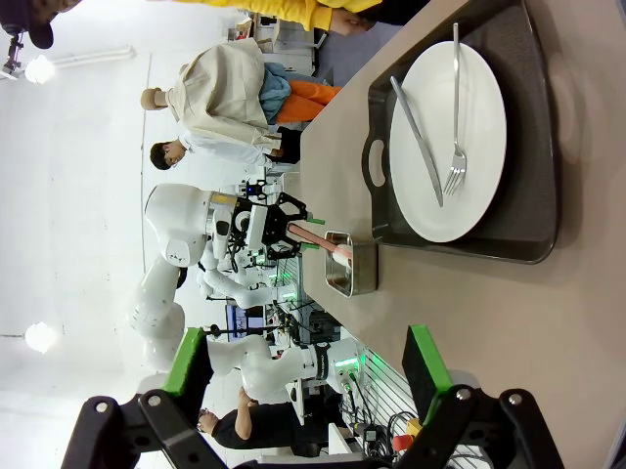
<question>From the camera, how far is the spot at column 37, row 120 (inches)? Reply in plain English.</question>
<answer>Depth: 116.1 inches.</answer>
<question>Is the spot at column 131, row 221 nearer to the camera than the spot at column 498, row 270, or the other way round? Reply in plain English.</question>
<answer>The spot at column 498, row 270 is in front.</answer>
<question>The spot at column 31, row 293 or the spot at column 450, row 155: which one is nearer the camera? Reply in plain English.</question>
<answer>The spot at column 450, row 155 is nearer.</answer>
